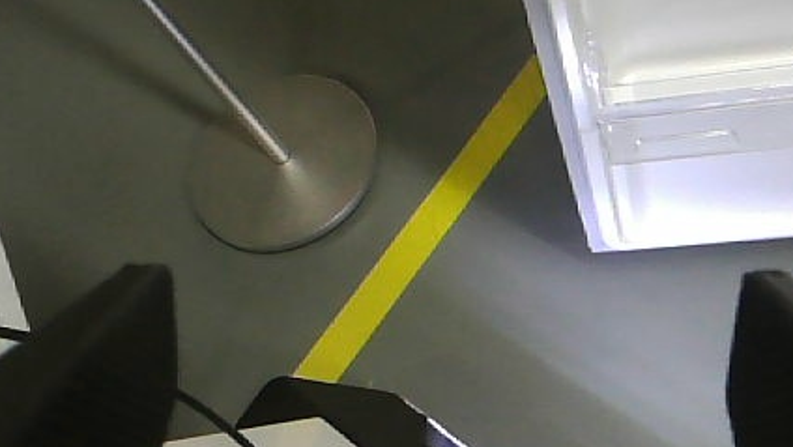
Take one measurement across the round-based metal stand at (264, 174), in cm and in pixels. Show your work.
Actual size ≈ 28.2 cm
Edge pixels: (195, 210), (372, 121)
Size in pixels = √((372 − 195)² + (210 − 121)²) = 198 px
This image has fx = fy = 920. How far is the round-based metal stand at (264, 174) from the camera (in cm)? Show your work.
Depth = focal length × actual size ÷ size in pixels = 920 × 28.2 ÷ 198 = 131.0 cm
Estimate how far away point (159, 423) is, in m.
0.12
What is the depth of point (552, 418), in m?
1.06
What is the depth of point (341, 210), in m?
1.25
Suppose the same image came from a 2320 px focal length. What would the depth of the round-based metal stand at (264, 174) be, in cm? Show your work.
Depth = focal length × actual size ÷ size in pixels = 2320 × 28.2 ÷ 198 = 330.4 cm
